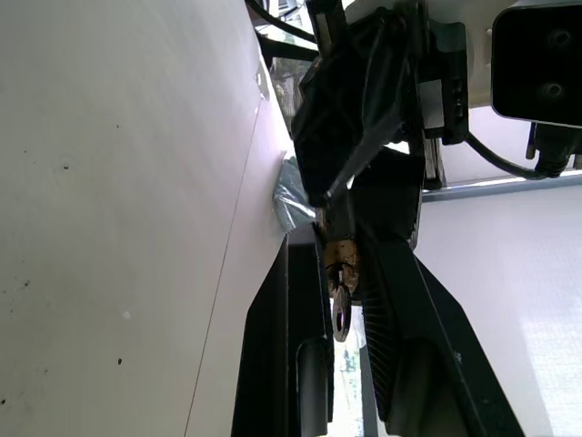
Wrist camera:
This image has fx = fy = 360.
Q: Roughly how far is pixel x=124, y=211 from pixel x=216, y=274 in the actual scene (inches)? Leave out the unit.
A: 5
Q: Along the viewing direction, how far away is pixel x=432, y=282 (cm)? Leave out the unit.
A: 7
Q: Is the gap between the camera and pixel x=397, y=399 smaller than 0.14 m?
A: Yes
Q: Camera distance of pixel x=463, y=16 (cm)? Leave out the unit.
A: 13
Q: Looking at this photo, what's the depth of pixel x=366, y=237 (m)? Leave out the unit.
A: 0.08
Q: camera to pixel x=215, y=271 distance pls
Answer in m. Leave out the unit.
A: 0.35
